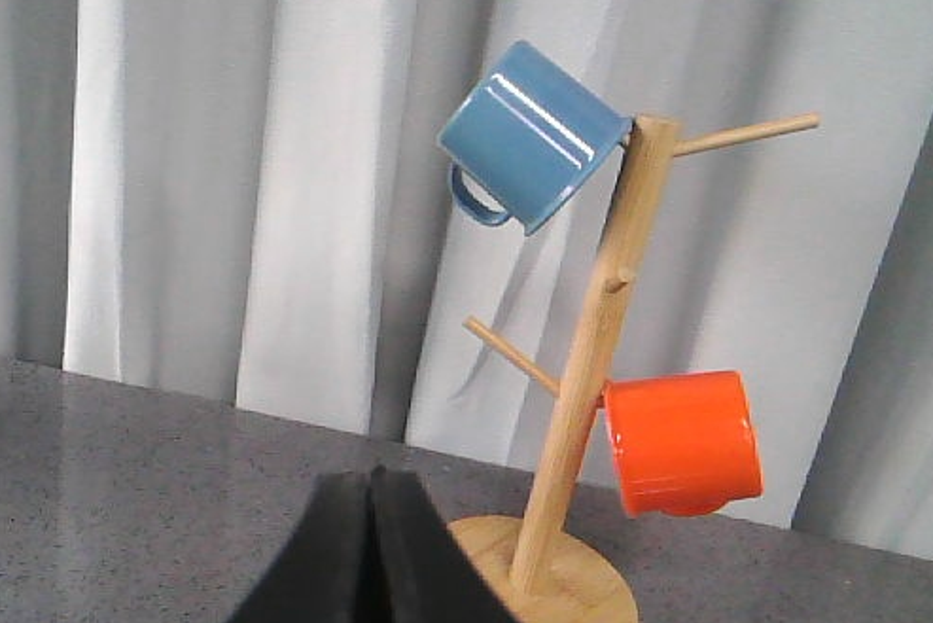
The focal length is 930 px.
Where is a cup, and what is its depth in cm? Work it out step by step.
Position in the image: (528, 133)
Edges: (466, 101), (575, 188)
Size in pixels = √((575 - 466)² + (188 - 101)²) = 139 px
Real size ≈ 6.5 cm
Depth = focal length × real size / size in pixels = 930 × 6.5 / 139 = 43.5 cm
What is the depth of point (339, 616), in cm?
8.0
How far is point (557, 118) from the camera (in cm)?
42.7
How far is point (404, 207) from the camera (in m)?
0.65
